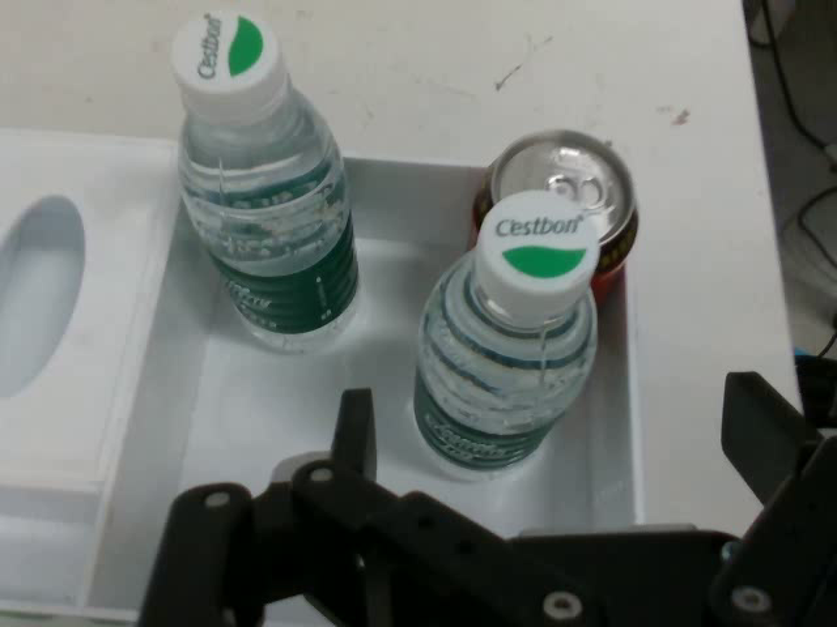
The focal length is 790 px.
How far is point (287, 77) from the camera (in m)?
0.242
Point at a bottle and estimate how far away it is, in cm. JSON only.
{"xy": [263, 176], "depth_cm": 26.1}
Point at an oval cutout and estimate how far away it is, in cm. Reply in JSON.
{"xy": [42, 254], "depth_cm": 40.4}
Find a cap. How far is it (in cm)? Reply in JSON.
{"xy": [536, 257], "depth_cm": 20.4}
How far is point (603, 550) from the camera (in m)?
0.116
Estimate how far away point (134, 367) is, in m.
0.307
